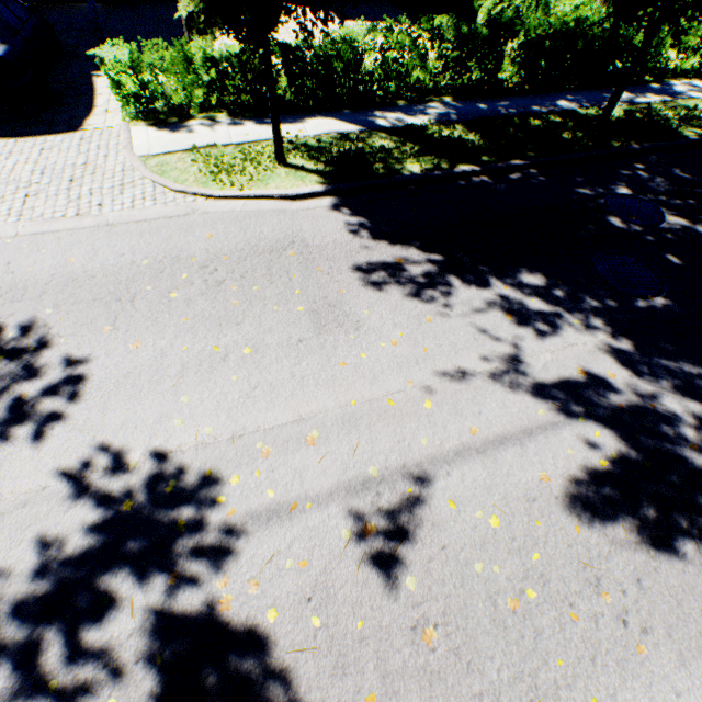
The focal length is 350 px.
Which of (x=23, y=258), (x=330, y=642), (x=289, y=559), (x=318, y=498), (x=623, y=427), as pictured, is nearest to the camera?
(x=330, y=642)

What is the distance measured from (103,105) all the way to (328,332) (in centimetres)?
868

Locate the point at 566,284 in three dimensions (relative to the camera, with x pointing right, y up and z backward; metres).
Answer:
(3.49, 1.07, -5.68)

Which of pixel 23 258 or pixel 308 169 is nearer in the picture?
pixel 23 258

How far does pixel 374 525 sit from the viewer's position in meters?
3.56

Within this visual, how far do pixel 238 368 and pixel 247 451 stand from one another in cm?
112

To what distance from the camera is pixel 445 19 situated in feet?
27.9

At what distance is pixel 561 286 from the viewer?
5.65 metres

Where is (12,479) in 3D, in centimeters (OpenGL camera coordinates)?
(-351, -134, -364)

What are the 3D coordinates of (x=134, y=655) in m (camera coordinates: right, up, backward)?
(-1.81, -2.54, -2.93)

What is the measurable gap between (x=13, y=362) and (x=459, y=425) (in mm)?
5579

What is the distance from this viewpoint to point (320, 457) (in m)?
3.92

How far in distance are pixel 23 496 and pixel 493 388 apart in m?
5.33

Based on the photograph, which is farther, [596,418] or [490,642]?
[596,418]

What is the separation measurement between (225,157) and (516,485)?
305 inches

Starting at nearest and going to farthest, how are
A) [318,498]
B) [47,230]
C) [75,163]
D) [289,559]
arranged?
[289,559] → [318,498] → [47,230] → [75,163]

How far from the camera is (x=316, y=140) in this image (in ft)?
25.2

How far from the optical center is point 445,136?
318 inches

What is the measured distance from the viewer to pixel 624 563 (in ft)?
11.4

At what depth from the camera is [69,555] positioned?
329cm

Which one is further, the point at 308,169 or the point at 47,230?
the point at 308,169

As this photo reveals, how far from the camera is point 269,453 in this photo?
12.9 ft

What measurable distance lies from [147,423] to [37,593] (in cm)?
167
